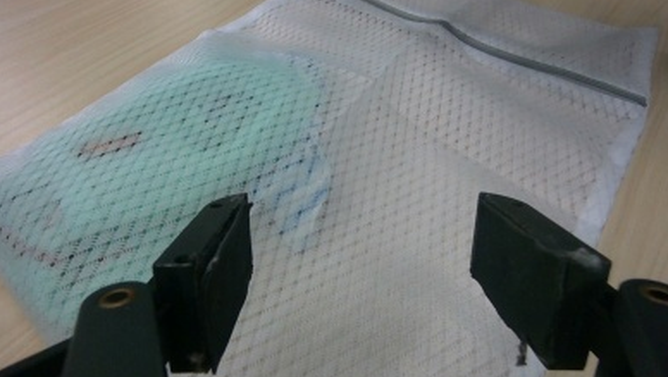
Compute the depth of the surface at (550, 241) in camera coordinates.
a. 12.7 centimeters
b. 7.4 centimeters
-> b
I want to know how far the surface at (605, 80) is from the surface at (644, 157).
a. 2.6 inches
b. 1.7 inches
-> a
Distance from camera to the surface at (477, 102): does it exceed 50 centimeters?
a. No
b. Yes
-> a
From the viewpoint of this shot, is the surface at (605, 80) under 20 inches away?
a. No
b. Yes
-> b
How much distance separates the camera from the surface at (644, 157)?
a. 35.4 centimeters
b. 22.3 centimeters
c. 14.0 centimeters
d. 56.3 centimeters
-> b
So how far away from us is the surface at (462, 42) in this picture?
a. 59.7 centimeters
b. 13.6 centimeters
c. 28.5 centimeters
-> c
